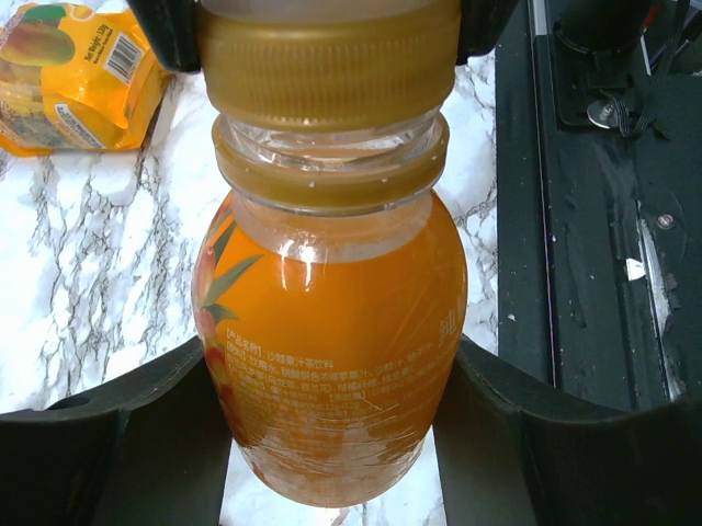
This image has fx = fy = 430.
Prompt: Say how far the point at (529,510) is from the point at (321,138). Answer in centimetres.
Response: 6.2 cm

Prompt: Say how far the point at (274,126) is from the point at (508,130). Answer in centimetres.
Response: 33.9 cm

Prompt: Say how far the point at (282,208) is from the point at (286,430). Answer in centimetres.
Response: 4.9 cm

